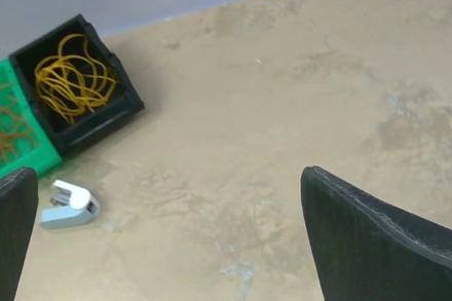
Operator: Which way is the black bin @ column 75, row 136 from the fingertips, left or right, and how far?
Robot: 0.118 m to the left
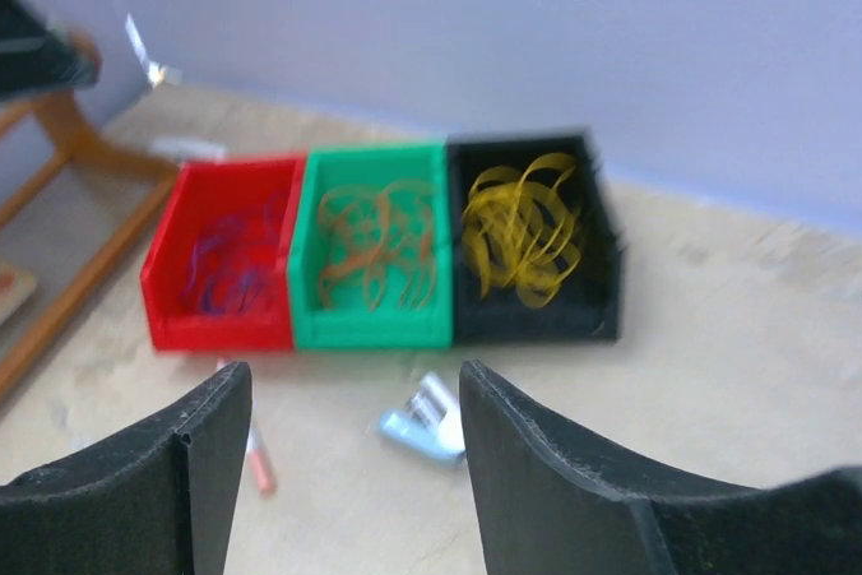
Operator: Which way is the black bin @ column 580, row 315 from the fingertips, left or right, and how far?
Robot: 0.162 m to the right
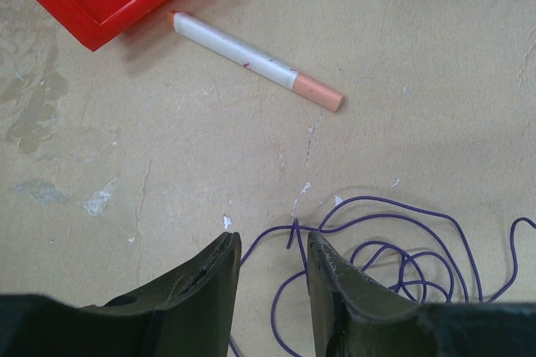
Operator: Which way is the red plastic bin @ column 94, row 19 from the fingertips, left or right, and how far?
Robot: 0.100 m to the left
